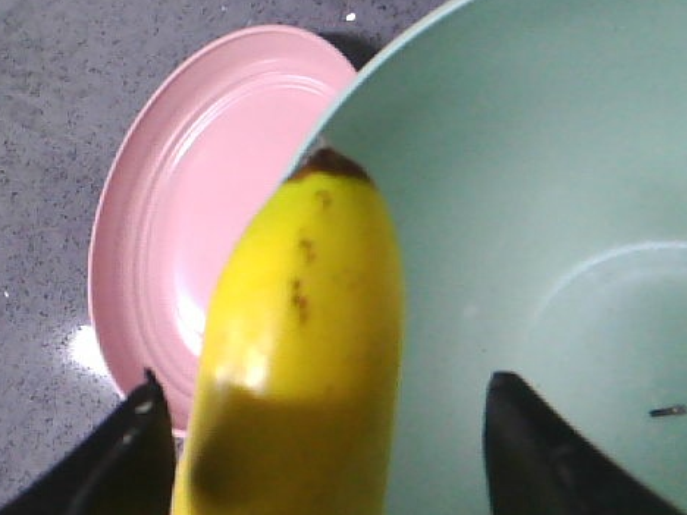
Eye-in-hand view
The distance from the camera to point (673,238) is 9.1 in.
Point (345,292) sits 4.7 in from the camera.
Point (648,395) sits 9.0 in from the camera.
Out of point (508,269) and point (144,212), closest to the camera is point (508,269).
